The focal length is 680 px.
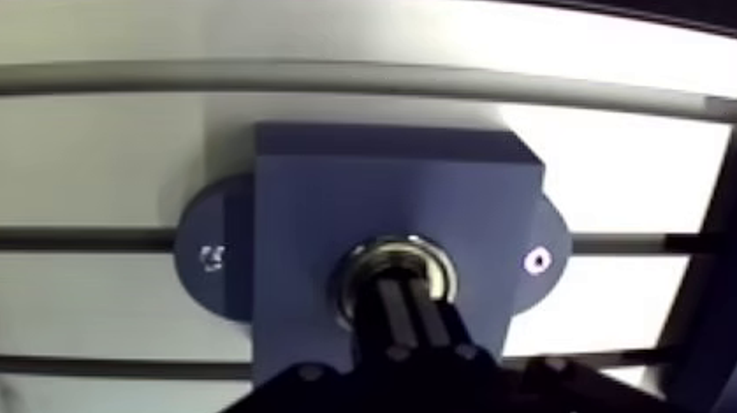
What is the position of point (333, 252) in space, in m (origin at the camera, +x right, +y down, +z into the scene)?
(-0.009, 0.012, 0.173)

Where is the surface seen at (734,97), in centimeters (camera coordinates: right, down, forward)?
(12.2, -3.7, 19.9)

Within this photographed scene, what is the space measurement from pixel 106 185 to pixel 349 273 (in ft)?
0.241

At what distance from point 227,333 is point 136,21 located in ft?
0.333

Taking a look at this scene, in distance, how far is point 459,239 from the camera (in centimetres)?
17.7

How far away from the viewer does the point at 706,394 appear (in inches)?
8.88

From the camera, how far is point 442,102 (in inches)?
7.34

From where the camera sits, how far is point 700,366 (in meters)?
0.231

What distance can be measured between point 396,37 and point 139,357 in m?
0.129

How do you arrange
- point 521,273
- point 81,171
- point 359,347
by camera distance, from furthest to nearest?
point 521,273
point 81,171
point 359,347

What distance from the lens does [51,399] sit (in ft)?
0.696

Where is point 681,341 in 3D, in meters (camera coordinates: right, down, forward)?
(0.126, 0.051, 0.244)

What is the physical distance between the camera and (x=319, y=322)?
0.594 feet

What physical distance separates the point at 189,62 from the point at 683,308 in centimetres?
19.5

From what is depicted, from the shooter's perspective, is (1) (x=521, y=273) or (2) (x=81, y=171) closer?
(2) (x=81, y=171)

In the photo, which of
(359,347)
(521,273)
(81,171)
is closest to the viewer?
(359,347)

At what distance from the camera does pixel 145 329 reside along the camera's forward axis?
0.670 feet

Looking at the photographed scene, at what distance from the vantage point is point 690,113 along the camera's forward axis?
204 millimetres

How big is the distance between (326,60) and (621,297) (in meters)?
0.134

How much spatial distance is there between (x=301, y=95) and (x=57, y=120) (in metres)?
0.068

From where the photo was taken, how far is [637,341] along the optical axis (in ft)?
0.781

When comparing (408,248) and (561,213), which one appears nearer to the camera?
(408,248)

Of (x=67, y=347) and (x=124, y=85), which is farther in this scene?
(x=67, y=347)
